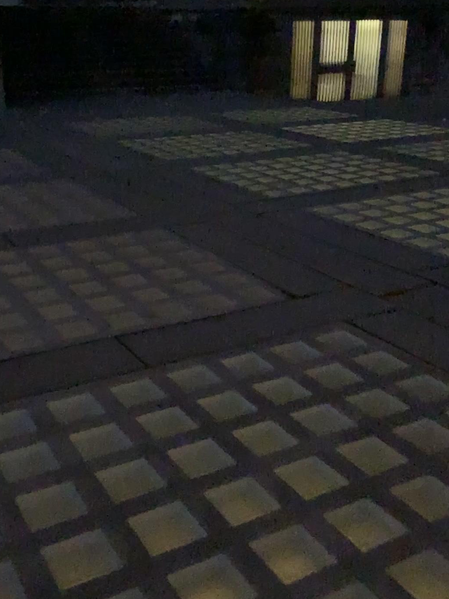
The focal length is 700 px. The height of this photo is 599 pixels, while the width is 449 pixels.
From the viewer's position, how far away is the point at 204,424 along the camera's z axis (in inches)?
104

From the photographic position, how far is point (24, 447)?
2.44 m

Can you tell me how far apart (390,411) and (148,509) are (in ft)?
3.58

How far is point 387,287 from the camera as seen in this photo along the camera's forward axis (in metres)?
4.02

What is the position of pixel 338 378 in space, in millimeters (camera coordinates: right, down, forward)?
(486, 340, 2992)

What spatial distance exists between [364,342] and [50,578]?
1.94 meters

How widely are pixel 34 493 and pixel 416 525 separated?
47.1 inches

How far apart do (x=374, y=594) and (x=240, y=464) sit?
27.0 inches

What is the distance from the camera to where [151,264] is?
4342 mm

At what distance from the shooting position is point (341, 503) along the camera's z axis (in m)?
2.20

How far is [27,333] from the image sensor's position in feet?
11.0

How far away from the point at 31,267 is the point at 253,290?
1.39 m

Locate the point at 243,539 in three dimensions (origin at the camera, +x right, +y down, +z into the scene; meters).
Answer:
(0.06, 0.70, 2.03)

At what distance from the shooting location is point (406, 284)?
408 centimetres

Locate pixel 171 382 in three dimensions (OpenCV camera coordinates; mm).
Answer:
(-225, 350, 2935)

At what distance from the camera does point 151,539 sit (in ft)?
6.63

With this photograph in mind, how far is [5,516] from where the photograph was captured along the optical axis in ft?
6.82
